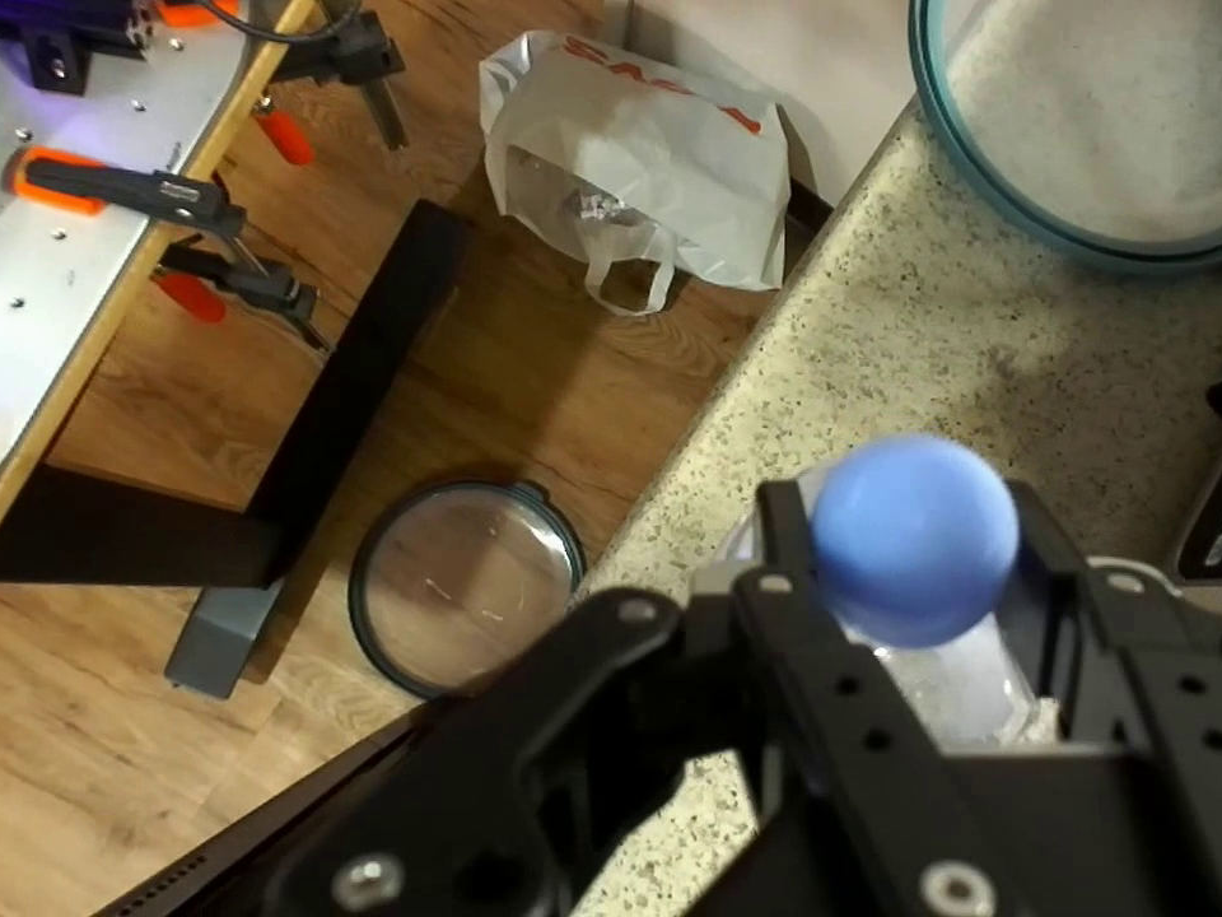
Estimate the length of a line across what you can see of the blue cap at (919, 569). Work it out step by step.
Actual size ≈ 3.5 cm
Endpoints: (904, 437), (929, 646)
Size in the image = sqrt((929 - 904)^2 + (646 - 437)^2) = 210 px
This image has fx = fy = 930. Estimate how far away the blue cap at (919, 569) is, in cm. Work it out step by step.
Distance from the camera = focal length * actual size / size in the image = 930 * 3.5 / 210 = 15.5 cm
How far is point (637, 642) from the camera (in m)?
0.114
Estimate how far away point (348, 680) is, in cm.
119.4
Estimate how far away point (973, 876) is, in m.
0.071
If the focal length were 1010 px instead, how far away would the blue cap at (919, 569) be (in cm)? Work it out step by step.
Distance from the camera = focal length * actual size / size in the image = 1010 * 3.5 / 210 = 16.8 cm
